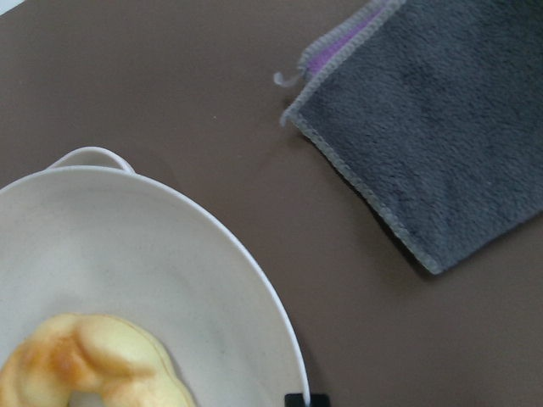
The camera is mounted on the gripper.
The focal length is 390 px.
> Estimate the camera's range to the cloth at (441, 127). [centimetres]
18.7cm
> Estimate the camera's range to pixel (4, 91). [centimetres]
27.5cm
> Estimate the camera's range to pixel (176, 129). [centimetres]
23.6cm
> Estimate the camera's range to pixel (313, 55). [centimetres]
20.0cm
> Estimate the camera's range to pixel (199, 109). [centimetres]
23.2cm
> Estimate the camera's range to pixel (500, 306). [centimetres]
18.4cm
